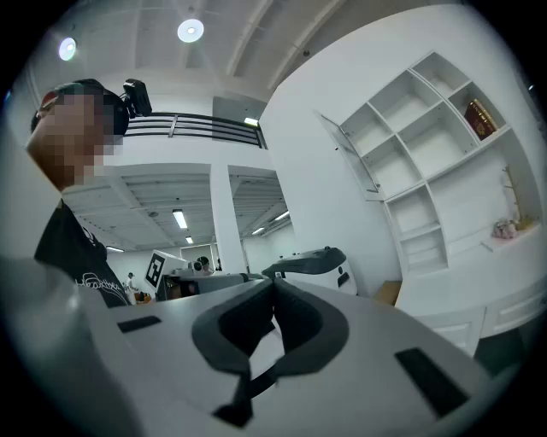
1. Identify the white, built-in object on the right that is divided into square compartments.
It is a shelving unit set into the wall.
2. Which is the far one, pixel (x=291, y=211) or pixel (x=298, y=148)? Use a full sentence.
Checking pixel (x=291, y=211) against pixel (x=298, y=148), the farther from the camera turns out to be pixel (x=291, y=211).
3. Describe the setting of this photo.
It is a white indoor space with a high ceiling, round and strip lights, and an upper level with a railing.
4. Which is farther from the spot the photo was taken from, the door at pixel (x=349, y=158) or pixel (x=326, y=224)? Use a full sentence.
Comparing how far the door at pixel (x=349, y=158) and pixel (x=326, y=224) are from the camera, the farther is pixel (x=326, y=224).
5. Between pixel (x=337, y=220) and pixel (x=277, y=145), which is further from where the shot was taken? Use a full sentence.
Of pixel (x=277, y=145) and pixel (x=337, y=220), the more distant from the viewpoint is pixel (x=277, y=145).
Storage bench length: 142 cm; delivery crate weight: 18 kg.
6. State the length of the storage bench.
The storage bench is 142 cm long.
7. What's the depth of pixel (x=308, y=184) in this frame? Use a full sentence.
From the look of it, pixel (x=308, y=184) is 1.45m from the camera.
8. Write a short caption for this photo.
Gripper's view of a bright white room
